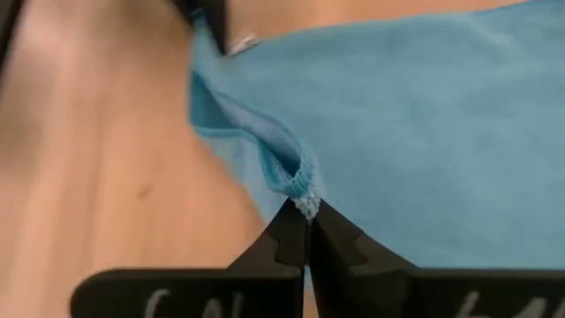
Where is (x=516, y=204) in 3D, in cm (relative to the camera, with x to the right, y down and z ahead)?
(13.1, 2.5, 15.8)

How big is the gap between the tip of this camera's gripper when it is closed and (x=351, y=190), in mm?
64

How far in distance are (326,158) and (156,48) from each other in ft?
0.531

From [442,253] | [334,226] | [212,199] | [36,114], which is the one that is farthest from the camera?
[36,114]

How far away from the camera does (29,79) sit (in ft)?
0.727

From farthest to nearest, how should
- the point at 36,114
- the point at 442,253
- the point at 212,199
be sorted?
the point at 36,114 → the point at 212,199 → the point at 442,253

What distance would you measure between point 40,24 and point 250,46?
189 mm

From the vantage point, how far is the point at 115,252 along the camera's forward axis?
169 mm

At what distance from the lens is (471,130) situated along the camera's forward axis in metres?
0.175

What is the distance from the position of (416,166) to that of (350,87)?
6.7cm

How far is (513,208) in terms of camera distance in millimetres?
158

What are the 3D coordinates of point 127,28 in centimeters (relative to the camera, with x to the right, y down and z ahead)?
(-12.8, -10.8, 23.6)

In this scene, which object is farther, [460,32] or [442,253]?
[460,32]

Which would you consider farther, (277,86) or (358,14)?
(358,14)

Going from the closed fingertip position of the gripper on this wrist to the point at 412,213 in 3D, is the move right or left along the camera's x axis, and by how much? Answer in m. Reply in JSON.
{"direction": "right", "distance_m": 0.062}

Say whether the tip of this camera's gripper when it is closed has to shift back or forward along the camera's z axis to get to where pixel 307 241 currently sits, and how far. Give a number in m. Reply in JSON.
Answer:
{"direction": "back", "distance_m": 0.026}

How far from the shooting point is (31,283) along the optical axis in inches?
6.49

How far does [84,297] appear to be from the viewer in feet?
0.119

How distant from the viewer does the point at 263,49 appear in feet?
0.684

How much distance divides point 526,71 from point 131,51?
28.7cm

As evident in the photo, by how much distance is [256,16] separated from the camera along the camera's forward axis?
0.763ft

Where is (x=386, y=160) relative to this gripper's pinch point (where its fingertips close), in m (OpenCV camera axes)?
(0.051, -0.018, 0.061)

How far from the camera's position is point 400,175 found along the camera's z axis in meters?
0.166

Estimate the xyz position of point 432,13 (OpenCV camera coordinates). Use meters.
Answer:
(0.112, -0.108, 0.211)

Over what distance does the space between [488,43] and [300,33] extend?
132 millimetres

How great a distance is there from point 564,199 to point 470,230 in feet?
0.189

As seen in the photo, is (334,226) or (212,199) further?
(212,199)
